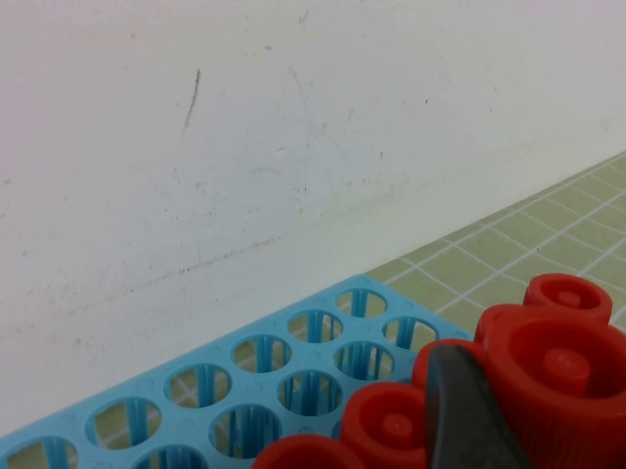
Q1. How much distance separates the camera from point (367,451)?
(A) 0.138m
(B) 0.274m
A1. (A) 0.138m

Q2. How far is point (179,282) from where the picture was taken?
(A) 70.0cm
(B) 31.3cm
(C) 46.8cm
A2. (B) 31.3cm

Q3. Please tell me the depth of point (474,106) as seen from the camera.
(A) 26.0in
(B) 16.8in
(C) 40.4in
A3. (B) 16.8in

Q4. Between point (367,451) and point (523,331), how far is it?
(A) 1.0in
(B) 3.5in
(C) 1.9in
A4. (C) 1.9in

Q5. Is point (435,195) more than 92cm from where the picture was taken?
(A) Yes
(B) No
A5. (B) No

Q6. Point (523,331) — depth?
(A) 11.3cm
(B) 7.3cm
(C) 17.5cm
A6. (A) 11.3cm

